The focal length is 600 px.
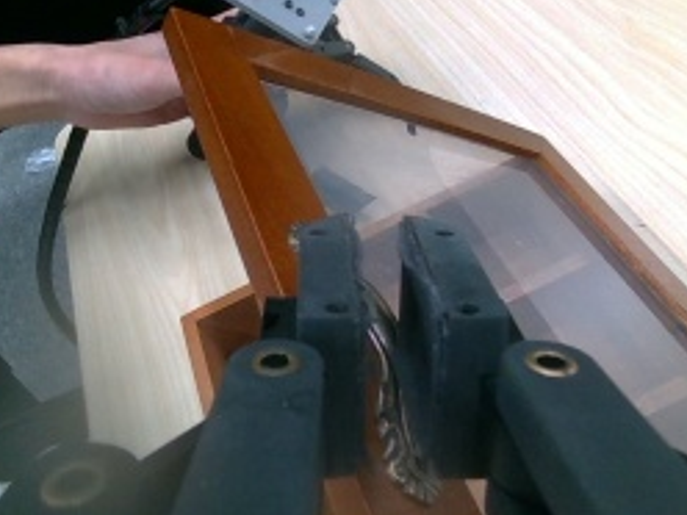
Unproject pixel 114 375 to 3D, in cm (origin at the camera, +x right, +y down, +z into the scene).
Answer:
(-13.5, 6.9, 35.3)

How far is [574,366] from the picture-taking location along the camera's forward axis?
0.072 metres

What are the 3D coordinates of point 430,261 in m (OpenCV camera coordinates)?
(0.013, 0.001, 0.092)

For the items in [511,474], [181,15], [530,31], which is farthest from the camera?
[530,31]

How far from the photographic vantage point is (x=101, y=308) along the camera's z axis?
384 millimetres

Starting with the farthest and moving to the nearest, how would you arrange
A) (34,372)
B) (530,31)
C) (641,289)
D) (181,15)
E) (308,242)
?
(34,372)
(530,31)
(641,289)
(181,15)
(308,242)

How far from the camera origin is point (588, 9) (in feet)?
1.397

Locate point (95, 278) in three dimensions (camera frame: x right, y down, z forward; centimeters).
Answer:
(-16.6, 1.4, 39.9)

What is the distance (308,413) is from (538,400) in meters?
0.025

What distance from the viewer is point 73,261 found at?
0.412 meters

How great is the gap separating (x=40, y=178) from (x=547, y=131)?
148.8cm

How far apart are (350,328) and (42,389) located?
4.176 ft

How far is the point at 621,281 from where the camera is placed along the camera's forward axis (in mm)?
268

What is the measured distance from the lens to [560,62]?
15.98 inches

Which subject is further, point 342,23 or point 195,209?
point 342,23

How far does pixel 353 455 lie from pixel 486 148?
9.66 inches

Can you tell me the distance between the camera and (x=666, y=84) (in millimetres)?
374

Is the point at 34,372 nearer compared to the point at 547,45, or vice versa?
the point at 547,45

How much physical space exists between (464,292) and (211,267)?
31.1 cm

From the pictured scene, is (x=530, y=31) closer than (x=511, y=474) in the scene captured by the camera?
No

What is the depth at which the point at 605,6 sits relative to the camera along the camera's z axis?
16.68 inches

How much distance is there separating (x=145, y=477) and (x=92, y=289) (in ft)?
1.192

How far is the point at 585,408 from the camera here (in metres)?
0.064
